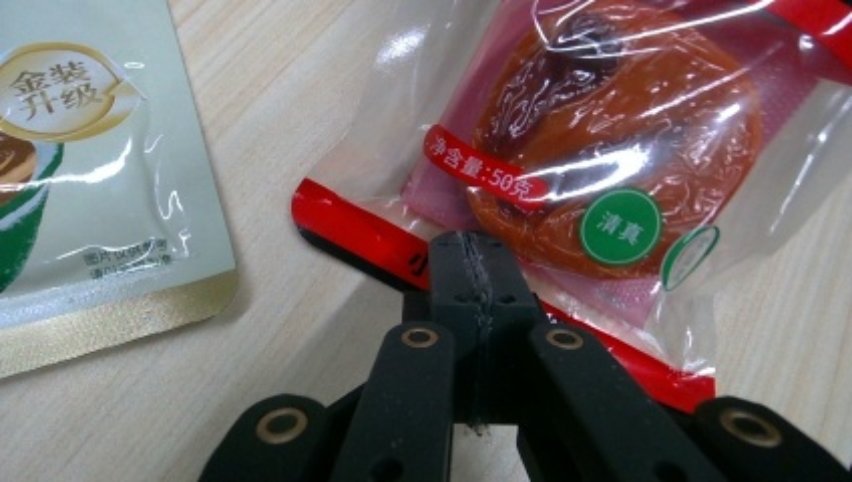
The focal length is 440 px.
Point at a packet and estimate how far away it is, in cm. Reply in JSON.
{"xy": [615, 131], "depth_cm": 9.8}
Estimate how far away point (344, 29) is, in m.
0.131
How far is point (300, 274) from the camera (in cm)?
11.0
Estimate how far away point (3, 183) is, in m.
0.096
